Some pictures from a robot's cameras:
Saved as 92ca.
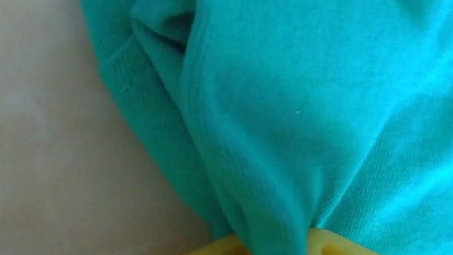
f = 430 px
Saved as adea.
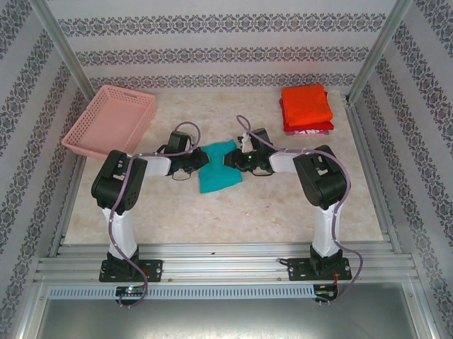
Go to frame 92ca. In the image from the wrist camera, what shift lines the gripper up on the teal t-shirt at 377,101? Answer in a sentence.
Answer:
The end effector points straight at the teal t-shirt at 377,101 after shifting 2.2 cm right and 2.5 cm up.
